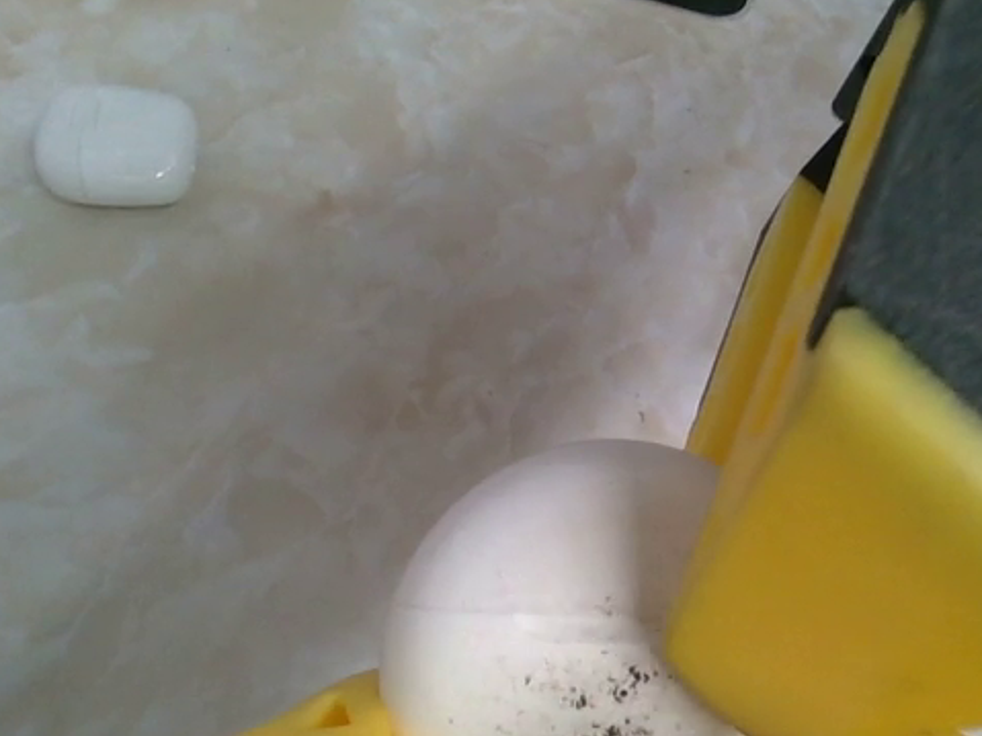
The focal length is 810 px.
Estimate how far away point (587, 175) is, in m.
0.32
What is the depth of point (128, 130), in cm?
25.4
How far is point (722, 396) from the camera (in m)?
0.11
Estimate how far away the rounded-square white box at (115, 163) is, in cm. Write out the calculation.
Actual span ≈ 4.0 cm
Endpoints: (115, 87), (115, 206)
Span in the image = 206 - 87 = 119 px
Distance = focal length · actual span / span in the image = 810 · 4.0 / 119 = 27.2 cm
